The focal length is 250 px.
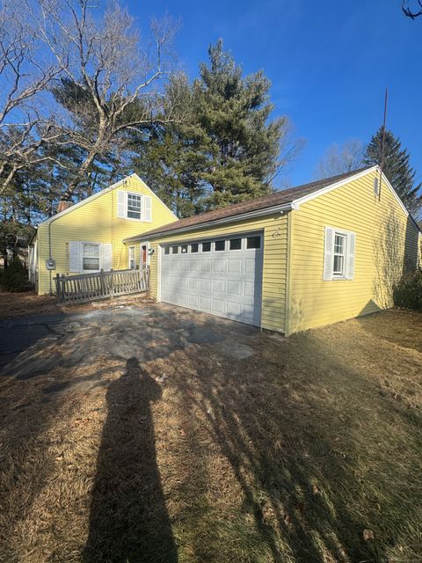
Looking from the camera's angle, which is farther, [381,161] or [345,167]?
[345,167]

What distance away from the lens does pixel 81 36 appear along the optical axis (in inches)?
564

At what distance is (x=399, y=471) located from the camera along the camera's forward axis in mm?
2117

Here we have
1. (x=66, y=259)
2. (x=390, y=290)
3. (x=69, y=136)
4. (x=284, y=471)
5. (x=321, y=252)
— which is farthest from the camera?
(x=69, y=136)

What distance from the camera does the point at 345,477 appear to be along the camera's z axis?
6.70ft

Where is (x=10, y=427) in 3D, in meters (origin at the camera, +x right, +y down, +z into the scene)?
(-1.96, 1.44, 2.49)

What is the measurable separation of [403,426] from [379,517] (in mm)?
1391

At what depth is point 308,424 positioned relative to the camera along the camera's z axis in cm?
272

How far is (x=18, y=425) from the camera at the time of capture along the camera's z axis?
8.30 ft

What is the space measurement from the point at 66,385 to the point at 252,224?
5376 millimetres

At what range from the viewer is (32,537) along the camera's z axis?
1.51 m

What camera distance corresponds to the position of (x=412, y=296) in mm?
9500

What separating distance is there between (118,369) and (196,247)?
5.75 meters

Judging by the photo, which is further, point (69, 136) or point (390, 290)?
point (69, 136)

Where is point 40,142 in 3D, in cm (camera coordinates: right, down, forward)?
(-985, -803, 1462)

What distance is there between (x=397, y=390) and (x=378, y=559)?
265 centimetres

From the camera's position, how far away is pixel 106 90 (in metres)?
16.7

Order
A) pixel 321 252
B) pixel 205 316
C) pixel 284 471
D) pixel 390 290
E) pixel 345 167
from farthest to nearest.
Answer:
1. pixel 345 167
2. pixel 390 290
3. pixel 205 316
4. pixel 321 252
5. pixel 284 471

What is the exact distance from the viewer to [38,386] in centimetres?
340

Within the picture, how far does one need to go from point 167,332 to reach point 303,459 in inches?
178

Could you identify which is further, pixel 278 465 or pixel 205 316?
pixel 205 316

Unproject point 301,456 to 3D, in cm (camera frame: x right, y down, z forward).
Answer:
(80, 155, 226)

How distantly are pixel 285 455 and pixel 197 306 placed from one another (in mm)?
6790
